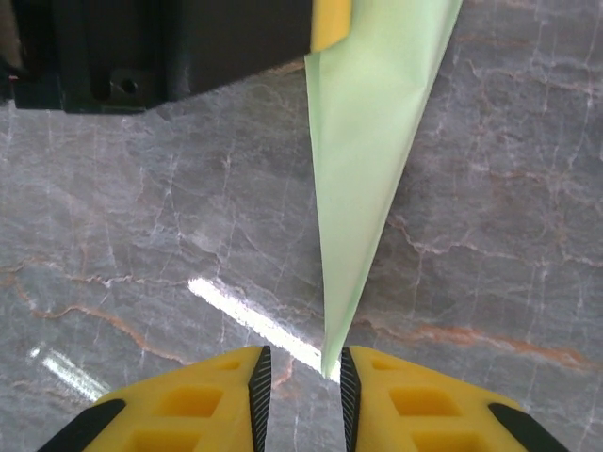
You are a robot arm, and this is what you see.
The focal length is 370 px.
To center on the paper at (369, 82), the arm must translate right.
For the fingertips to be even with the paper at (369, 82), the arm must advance 0.052 m.
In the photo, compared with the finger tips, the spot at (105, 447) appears lower.
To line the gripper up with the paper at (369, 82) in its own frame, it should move 0.019 m to the right and 0.062 m up.
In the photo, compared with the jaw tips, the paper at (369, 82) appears higher.
